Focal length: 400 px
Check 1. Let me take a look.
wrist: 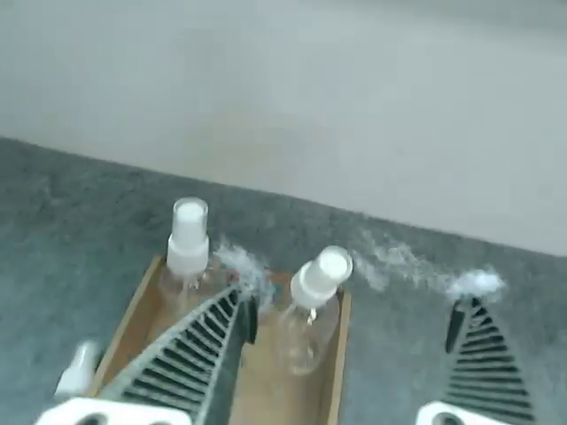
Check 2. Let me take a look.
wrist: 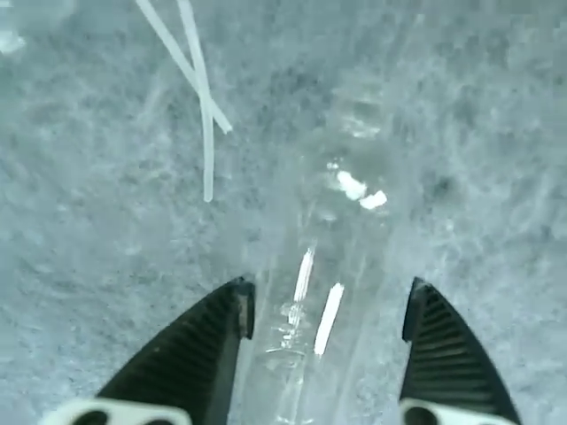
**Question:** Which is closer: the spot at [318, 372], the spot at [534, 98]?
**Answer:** The spot at [534, 98].

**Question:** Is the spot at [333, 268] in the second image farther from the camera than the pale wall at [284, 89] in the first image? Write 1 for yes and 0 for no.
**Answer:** 0

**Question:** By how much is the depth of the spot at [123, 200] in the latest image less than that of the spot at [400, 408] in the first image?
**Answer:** 15.2 centimeters.

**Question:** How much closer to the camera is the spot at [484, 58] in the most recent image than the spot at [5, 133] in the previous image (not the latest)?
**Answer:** 31.3 centimeters.

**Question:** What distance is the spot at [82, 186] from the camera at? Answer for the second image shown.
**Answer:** 14.0 centimeters.

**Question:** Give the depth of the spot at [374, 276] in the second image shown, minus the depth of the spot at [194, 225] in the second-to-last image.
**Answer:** -5.8 centimeters.

